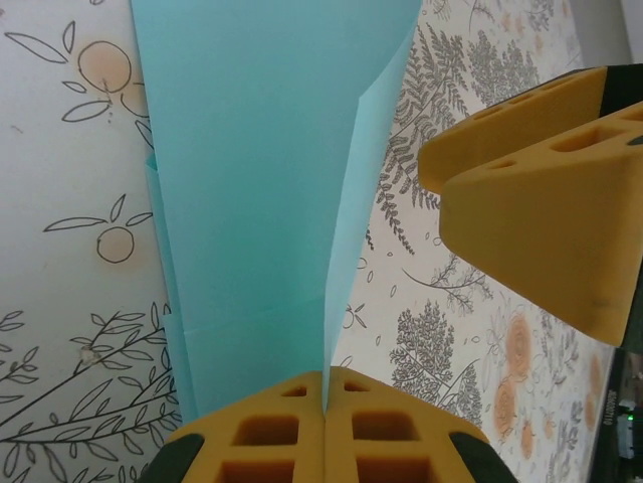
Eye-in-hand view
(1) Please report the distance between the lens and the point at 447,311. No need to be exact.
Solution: 19 cm
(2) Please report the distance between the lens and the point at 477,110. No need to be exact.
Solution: 24 cm
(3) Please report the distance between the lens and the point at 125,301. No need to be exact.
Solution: 9 cm
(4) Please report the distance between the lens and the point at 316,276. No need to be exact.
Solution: 12 cm
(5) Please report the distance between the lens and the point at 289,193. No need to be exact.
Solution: 12 cm
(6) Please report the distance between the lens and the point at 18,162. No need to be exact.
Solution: 8 cm
